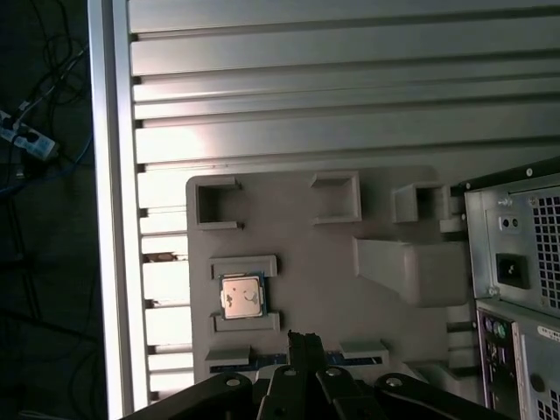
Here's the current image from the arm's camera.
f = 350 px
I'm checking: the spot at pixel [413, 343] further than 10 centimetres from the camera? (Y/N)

Y

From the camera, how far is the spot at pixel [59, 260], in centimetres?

approx. 112.0 centimetres

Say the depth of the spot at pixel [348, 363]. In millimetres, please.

approx. 271 millimetres

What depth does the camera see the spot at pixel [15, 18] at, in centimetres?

approx. 115.1 centimetres

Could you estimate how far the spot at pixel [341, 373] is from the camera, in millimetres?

approx. 108 millimetres

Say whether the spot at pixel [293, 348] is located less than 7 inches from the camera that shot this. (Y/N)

Y

